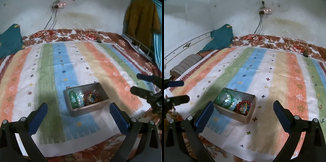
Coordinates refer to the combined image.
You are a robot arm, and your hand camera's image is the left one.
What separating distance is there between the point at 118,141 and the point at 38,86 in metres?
0.418

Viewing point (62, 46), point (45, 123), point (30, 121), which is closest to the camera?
point (30, 121)

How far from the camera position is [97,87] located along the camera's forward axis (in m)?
0.327

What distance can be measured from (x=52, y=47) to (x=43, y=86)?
0.438 metres

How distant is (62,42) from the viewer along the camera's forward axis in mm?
716

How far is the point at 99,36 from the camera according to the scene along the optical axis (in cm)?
92.9

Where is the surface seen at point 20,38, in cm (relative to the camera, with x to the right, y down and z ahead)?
(-75.4, -54.8, 61.9)

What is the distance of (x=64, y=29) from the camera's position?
0.859m

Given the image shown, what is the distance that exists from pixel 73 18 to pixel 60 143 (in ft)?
4.031

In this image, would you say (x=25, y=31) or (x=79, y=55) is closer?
(x=79, y=55)

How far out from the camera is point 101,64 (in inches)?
20.40

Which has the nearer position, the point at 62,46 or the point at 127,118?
the point at 127,118

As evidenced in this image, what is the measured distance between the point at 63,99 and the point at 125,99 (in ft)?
1.027

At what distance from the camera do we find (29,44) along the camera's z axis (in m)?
0.646

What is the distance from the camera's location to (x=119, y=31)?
42.64 inches

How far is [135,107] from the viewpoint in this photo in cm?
31.0

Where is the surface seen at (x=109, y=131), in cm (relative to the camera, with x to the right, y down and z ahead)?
(10.6, 18.3, 22.1)
